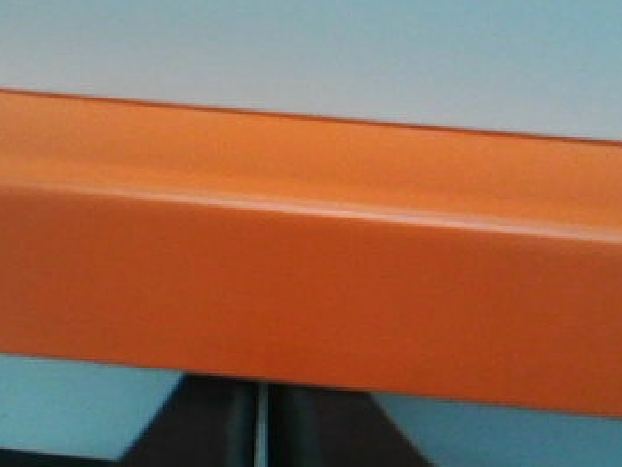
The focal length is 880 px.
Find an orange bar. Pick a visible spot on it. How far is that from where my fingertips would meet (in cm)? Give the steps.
Where the fingertips would meet: at (265, 375), depth ≈ 12.0 cm
Orange bar: at (510, 270), depth ≈ 8.8 cm
Ahead = object depth − fingertip depth = 8.8 − 12.0 = -3.2 cm
Right of the fingertips ≈ 2.4 cm
Down from the fingertips ≈ -1.9 cm
Total distance = √(ahead² + right² + down²) = √((-3.2)² + 2.4² + (-1.9)²) = 4.4 cm
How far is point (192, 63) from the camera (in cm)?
9.9
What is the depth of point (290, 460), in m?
0.09
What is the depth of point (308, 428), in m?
0.09
